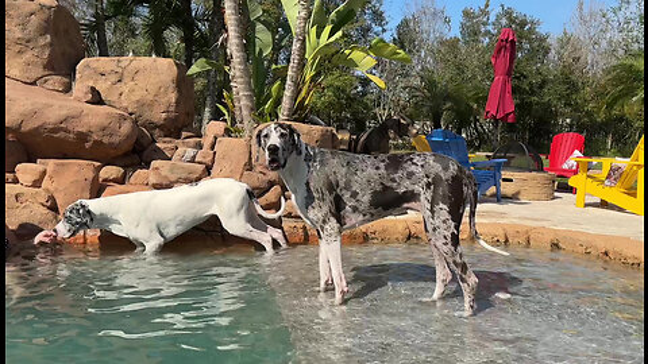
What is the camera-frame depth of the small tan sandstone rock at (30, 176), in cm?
672.3
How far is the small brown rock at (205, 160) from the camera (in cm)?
714.8
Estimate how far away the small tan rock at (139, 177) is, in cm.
716.8
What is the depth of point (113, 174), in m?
7.141
